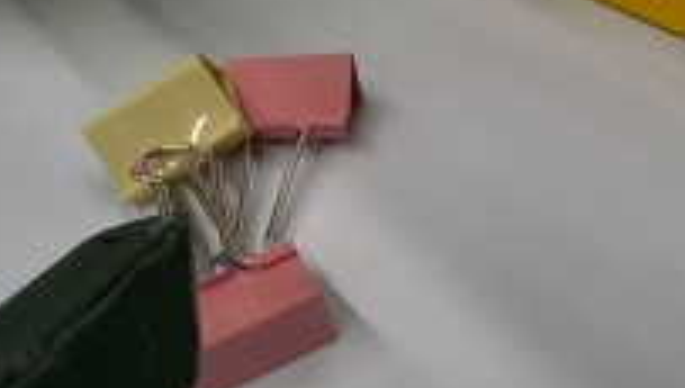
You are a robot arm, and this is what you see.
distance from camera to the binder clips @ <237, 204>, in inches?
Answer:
8.6 inches
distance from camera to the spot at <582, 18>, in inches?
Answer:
9.9 inches
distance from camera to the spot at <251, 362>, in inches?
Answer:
6.9 inches
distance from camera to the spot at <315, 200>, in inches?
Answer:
8.5 inches
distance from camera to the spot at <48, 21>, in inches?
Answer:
12.7 inches
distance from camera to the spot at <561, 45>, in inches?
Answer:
9.6 inches
